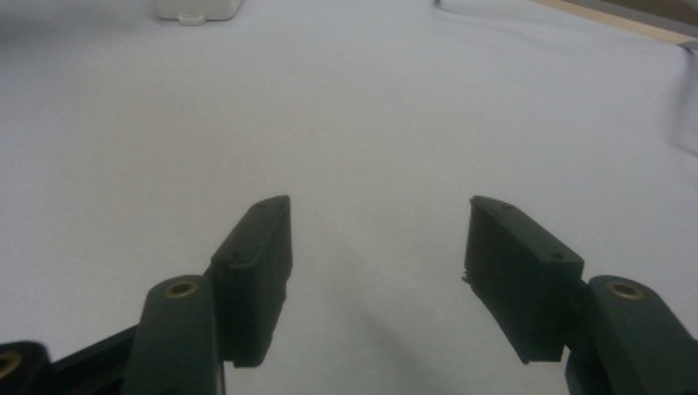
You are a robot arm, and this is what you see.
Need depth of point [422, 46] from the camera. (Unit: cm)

30.4

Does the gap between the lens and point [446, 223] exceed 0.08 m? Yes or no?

yes

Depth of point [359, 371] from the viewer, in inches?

5.4

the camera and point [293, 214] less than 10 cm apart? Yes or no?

no

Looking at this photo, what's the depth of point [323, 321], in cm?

14.9

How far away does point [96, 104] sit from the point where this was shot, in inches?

9.5

